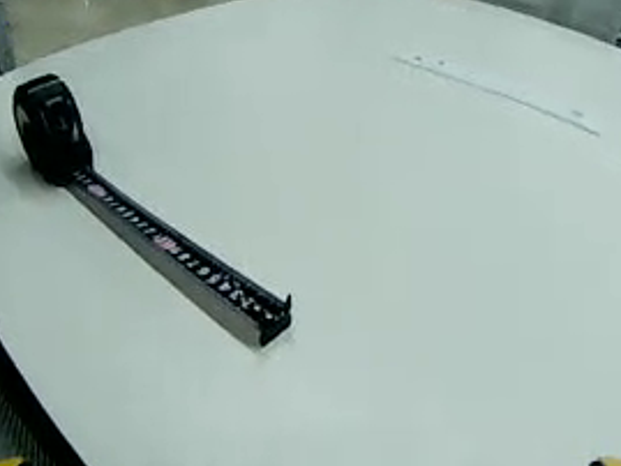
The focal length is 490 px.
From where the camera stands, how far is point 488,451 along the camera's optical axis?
21.6 centimetres

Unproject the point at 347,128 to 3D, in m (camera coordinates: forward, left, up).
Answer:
(0.468, -0.036, 0.102)

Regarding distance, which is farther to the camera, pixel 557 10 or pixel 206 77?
pixel 557 10

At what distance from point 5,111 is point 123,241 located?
345mm

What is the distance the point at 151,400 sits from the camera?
234 millimetres

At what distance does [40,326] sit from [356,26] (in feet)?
2.278

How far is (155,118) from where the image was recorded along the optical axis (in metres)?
0.479

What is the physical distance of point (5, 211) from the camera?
1.165ft

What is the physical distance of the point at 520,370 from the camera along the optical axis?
25.3 centimetres

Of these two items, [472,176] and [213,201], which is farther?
[472,176]

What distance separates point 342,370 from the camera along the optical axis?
0.254 m

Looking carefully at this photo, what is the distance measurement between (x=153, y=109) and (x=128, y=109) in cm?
3.1

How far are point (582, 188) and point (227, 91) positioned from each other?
0.391m

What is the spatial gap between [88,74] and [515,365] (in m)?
0.607

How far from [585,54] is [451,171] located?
62.5 cm

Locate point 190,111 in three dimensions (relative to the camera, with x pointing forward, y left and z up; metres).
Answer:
(0.492, 0.126, 0.127)

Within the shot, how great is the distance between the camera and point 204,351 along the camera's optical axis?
0.260m

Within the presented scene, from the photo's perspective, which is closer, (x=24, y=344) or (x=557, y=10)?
(x=24, y=344)

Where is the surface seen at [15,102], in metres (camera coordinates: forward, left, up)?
(0.366, 0.262, 0.116)

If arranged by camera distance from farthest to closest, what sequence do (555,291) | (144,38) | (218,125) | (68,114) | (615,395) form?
(144,38) > (218,125) > (68,114) > (555,291) > (615,395)

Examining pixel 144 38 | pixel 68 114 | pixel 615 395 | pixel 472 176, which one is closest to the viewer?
pixel 615 395

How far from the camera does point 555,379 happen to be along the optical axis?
24.8cm

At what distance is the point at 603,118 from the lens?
547 mm
